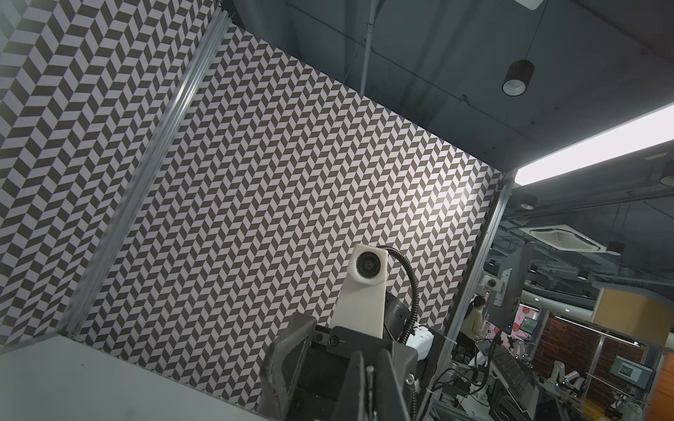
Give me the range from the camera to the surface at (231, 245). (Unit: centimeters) 69.8
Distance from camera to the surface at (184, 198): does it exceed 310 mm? yes
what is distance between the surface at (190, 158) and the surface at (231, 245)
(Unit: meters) 0.265
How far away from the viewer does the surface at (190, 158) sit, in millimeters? 684
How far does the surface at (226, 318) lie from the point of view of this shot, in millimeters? 694
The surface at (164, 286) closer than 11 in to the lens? no
